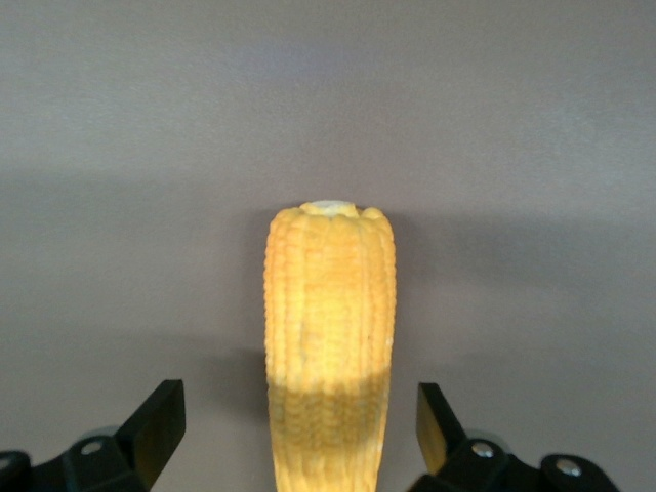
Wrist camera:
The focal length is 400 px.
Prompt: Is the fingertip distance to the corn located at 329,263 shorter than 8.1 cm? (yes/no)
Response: yes

